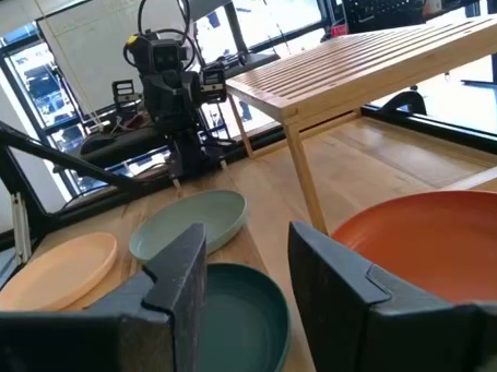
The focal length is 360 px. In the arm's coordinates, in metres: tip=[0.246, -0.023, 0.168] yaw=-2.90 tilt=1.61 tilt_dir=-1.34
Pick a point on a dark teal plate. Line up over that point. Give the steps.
Dark teal plate: pixel (245, 330)
Spot straight below the gripper: below the picture
Error right in the picture ~ -0.043 m
Error up in the picture ~ 0.156 m
Picture right, in the arm's axes = (cos(yaw), sin(yaw)) = (cos(-2.90), sin(-2.90)) = (-0.971, -0.239)
Picture up, in the arm's axes = (-sin(yaw), cos(yaw)) = (0.239, -0.971)
Move = error right * picture right + error up * picture up = -0.043 * (-0.971, -0.239) + 0.156 * (0.239, -0.971) = (0.079, -0.141) m
Target = tip + move = (0.246, -0.023) + (0.079, -0.141) = (0.325, -0.164) m
Length of the move = sqrt(0.079**2 + (-0.141)**2) = 0.162 m
Lined up already (within 0.02 m)? 0.162 >= 0.02, so no
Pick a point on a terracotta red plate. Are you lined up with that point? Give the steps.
Terracotta red plate: pixel (465, 241)
Spot straight below the gripper: below the picture
Error right in the picture ~ 0.167 m
Error up in the picture ~ 0.182 m
Picture right, in the arm's axes = (cos(yaw), sin(yaw)) = (cos(-2.90), sin(-2.90)) = (-0.971, -0.239)
Picture up, in the arm's axes = (-sin(yaw), cos(yaw)) = (0.239, -0.971)
Move = error right * picture right + error up * picture up = 0.167 * (-0.971, -0.239) + 0.182 * (0.239, -0.971) = (-0.119, -0.217) m
Target = tip + move = (0.246, -0.023) + (-0.119, -0.217) = (0.127, -0.240) m
Length of the move = sqrt((-0.119)**2 + (-0.217)**2) = 0.247 m
Lined up (within 0.02 m)? 0.247 >= 0.02, so no
